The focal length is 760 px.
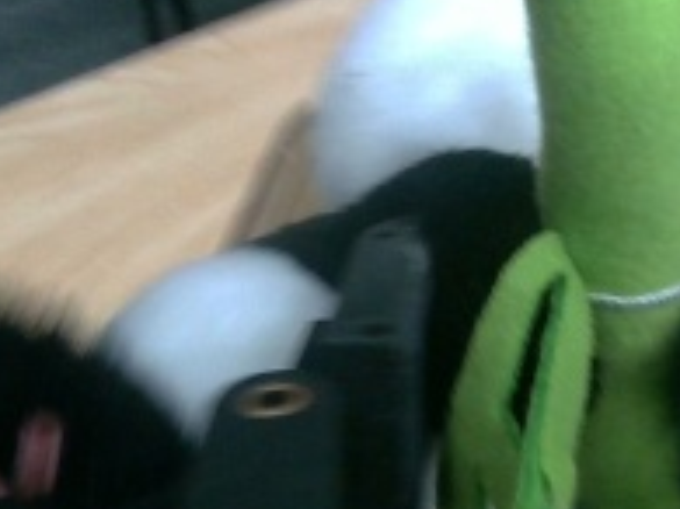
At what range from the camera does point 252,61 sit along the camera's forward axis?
17.30 inches

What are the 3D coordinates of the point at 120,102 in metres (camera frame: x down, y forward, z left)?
(-0.080, 0.424, 0.113)

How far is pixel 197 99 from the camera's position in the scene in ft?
1.390

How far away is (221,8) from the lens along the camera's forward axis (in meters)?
1.399

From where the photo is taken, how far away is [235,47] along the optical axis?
447 mm

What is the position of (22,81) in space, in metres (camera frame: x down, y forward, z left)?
(-0.290, 1.381, 0.522)

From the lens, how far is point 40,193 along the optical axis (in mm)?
390

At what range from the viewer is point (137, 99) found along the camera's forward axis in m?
0.425

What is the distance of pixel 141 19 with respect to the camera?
4.814 feet

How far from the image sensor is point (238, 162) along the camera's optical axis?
395 millimetres

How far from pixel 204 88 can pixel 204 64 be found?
0.020 meters
